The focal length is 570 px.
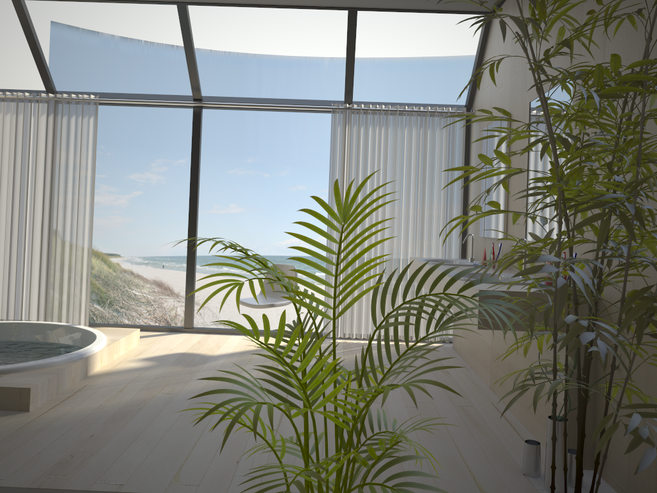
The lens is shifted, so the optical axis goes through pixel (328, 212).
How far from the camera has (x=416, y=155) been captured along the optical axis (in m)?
5.04

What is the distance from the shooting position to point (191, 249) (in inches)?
203

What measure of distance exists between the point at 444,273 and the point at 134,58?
14679 millimetres

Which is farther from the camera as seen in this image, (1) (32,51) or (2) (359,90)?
(2) (359,90)

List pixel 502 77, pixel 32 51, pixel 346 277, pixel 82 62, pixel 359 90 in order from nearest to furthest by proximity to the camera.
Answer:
pixel 346 277, pixel 502 77, pixel 32 51, pixel 82 62, pixel 359 90

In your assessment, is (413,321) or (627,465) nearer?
(627,465)

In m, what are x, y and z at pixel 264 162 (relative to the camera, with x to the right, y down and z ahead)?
(-1.75, -1.35, 15.42)

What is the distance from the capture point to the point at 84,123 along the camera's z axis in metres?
5.08

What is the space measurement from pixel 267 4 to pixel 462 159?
6.90ft

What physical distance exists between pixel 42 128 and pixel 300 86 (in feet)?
35.7

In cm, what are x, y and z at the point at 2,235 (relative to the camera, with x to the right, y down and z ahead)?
(-292, 21, 509)

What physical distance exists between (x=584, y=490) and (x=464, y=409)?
995 millimetres

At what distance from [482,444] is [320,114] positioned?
524 inches

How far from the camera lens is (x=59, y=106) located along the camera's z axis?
5.11 metres

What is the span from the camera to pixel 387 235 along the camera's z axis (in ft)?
16.6

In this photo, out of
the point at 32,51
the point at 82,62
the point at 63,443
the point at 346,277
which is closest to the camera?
the point at 346,277

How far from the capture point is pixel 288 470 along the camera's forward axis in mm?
1266

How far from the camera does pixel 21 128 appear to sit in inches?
201

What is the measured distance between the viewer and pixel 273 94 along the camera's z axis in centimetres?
1546

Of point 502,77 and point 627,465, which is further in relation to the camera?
point 502,77

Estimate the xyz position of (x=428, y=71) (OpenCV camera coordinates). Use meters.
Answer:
(2.67, -3.74, 15.09)

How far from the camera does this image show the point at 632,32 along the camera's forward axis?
231 centimetres

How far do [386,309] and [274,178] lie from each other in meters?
10.7
